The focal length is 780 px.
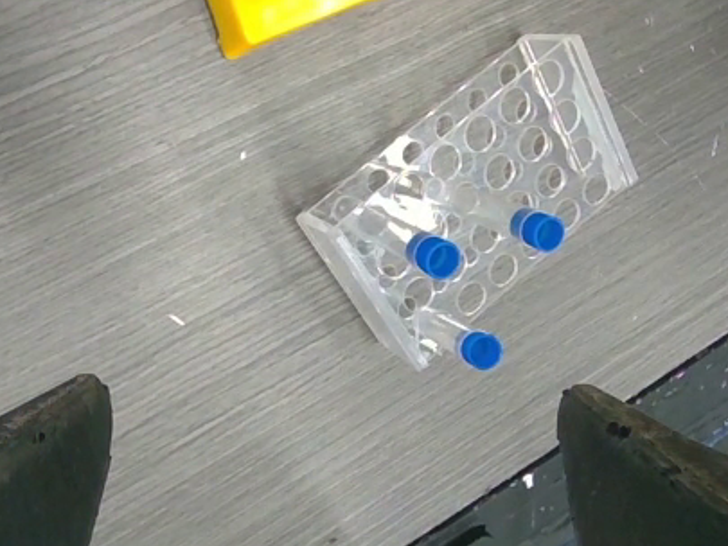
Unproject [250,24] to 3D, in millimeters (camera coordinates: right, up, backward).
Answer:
(-40, 87, -275)

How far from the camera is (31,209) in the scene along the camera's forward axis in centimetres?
27.1

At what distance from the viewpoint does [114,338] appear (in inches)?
11.67

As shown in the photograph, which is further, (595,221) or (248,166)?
(595,221)

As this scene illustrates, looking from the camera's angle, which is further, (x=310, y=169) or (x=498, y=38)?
(x=498, y=38)

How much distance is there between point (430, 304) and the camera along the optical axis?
1.057 ft

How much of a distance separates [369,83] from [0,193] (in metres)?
0.147

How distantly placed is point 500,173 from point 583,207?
4.6cm

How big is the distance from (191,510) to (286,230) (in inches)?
5.05

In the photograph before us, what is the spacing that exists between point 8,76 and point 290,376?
16.1 centimetres

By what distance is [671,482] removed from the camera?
0.320ft

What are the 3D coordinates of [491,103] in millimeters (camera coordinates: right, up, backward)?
(53, 70, -326)

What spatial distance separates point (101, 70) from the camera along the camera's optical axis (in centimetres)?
27.0

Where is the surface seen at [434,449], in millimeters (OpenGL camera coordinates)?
(35, -88, -385)

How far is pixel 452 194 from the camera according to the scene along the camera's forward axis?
33.0 centimetres

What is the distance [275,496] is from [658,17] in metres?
0.290

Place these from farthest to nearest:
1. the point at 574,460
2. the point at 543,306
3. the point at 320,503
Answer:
the point at 543,306
the point at 320,503
the point at 574,460

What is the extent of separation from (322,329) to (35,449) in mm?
230

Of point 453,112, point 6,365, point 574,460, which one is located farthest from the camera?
point 453,112

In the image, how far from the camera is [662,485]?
0.100 meters

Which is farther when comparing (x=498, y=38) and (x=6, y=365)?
(x=498, y=38)

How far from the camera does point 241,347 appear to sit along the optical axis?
0.322 m

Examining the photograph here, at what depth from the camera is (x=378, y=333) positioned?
33.8 cm
